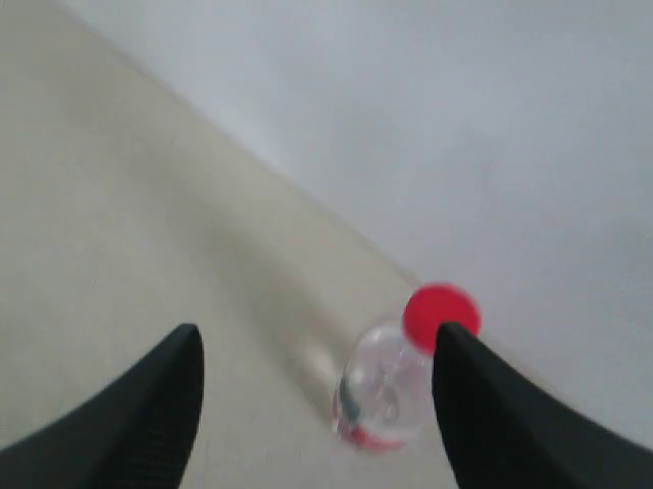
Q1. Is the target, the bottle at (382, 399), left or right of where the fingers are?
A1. right

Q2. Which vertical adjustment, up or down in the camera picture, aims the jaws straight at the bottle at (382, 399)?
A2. down

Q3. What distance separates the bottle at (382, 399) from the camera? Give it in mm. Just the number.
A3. 282

